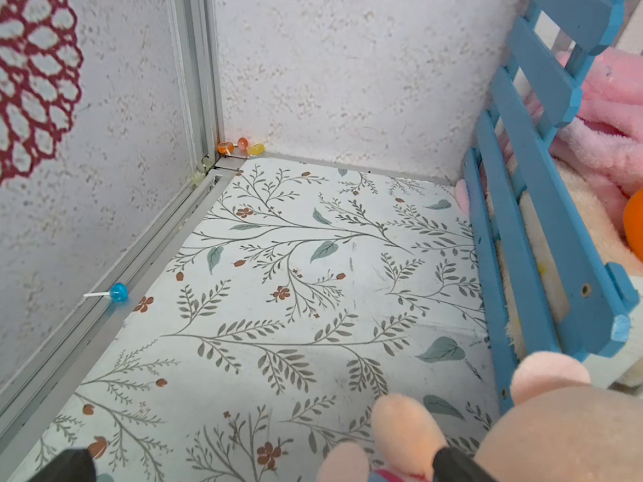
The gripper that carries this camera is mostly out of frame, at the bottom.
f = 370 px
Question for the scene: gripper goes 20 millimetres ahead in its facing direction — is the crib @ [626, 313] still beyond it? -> yep
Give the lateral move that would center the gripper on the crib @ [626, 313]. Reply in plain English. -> The side offset from the fingertips to the crib @ [626, 313] works out to 0.141 metres right.
